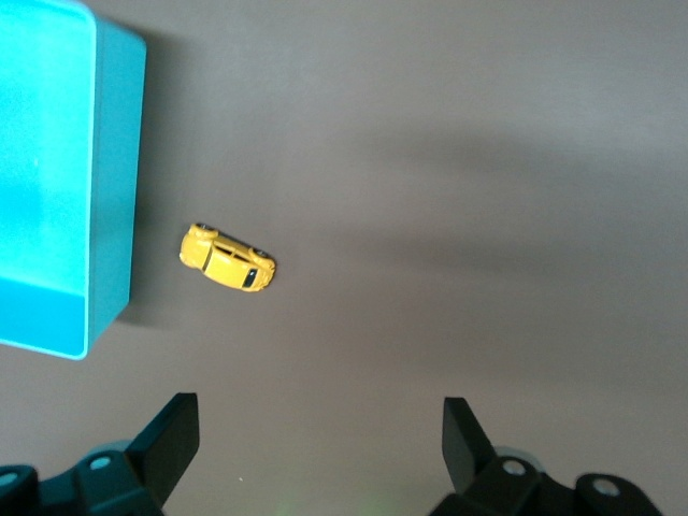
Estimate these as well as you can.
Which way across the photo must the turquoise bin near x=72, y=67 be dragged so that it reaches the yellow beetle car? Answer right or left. right
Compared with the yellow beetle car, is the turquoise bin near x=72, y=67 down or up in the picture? up
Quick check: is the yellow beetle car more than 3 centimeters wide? yep
